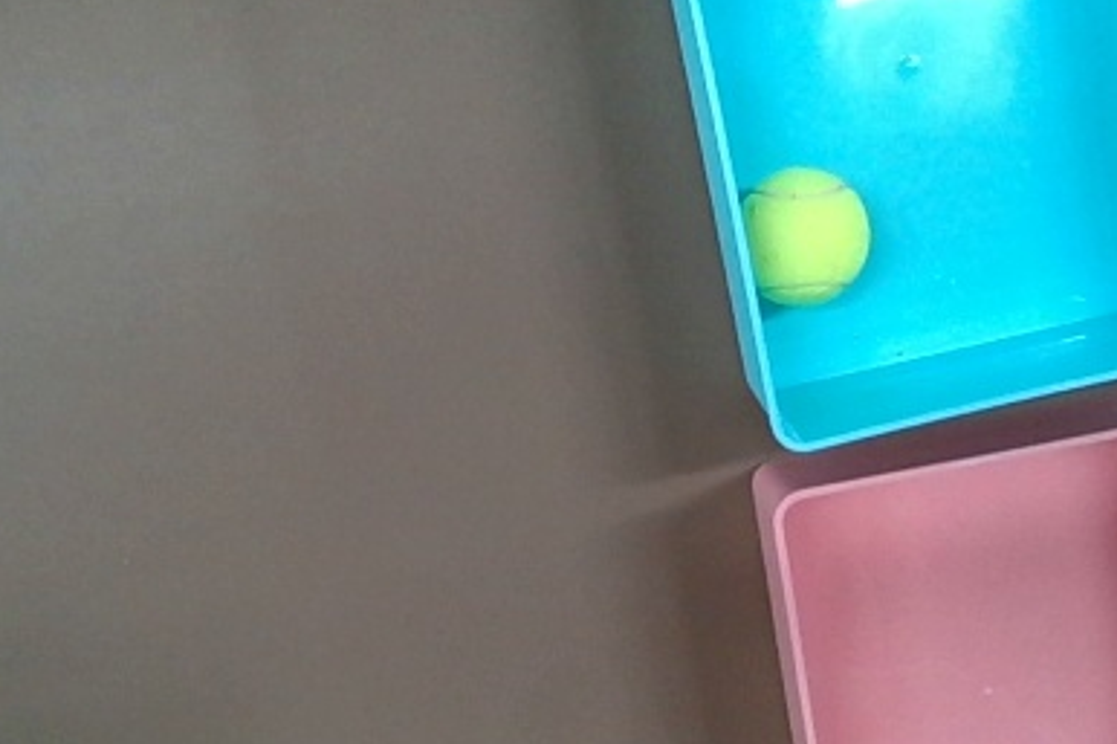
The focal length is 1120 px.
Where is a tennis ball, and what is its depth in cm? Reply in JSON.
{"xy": [803, 215], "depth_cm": 54.1}
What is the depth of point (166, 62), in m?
0.556
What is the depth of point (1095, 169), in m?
0.576
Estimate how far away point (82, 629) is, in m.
0.608
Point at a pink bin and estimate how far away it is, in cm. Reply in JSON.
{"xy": [1040, 612], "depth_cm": 61.2}
